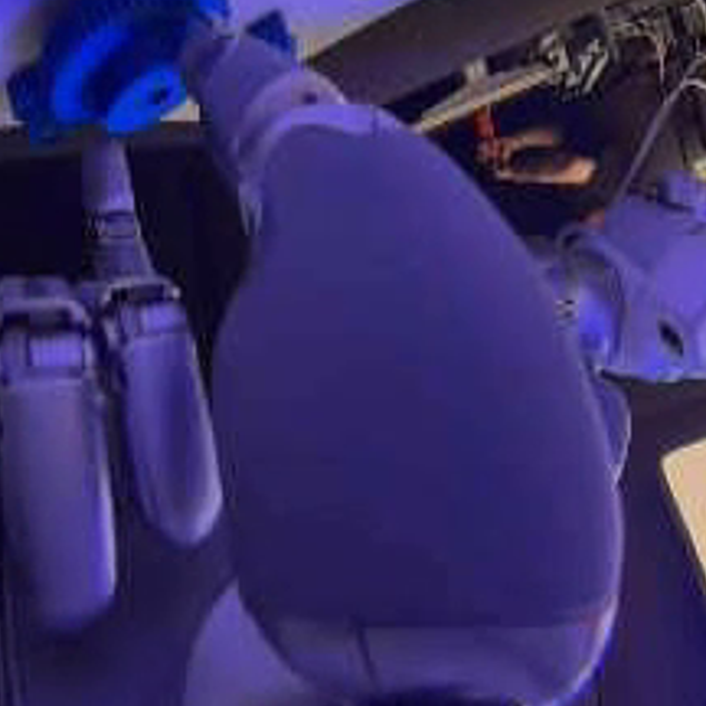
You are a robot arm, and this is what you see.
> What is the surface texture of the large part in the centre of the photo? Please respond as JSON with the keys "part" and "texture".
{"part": "large central part", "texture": "smooth"}
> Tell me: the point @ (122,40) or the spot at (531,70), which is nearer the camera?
the point @ (122,40)
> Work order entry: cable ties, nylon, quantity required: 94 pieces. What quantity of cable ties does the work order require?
94 pieces
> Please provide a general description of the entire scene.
The scene is bathed in strong violet-blue light and is dominated by a smooth, rounded mechanical part in the foreground, with two finger-like parts to its left. A vivid blue object with ridged edges appears at the upper left. Wires and assorted clutter are visible in the dim background at the upper right.
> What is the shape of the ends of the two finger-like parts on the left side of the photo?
Rounded
